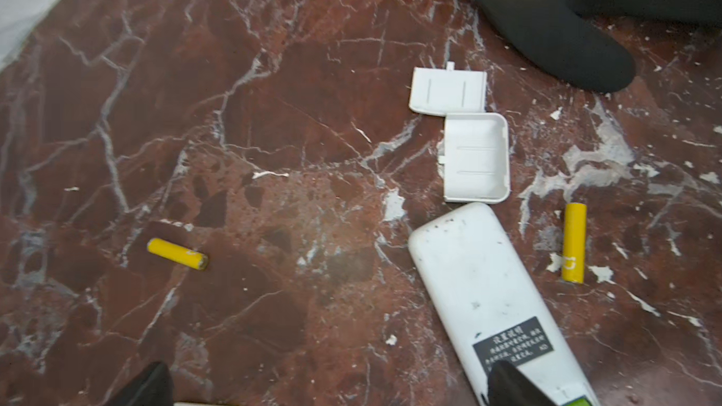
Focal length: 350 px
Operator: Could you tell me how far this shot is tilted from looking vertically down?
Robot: 13 deg.
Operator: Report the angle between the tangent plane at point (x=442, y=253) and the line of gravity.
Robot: 89 deg.
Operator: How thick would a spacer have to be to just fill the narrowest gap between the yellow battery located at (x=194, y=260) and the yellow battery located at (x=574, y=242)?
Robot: 22.1 cm.
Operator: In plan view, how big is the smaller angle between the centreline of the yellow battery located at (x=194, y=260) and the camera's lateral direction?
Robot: 15 deg.
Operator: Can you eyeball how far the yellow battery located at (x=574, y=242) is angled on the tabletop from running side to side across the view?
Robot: 83 deg.
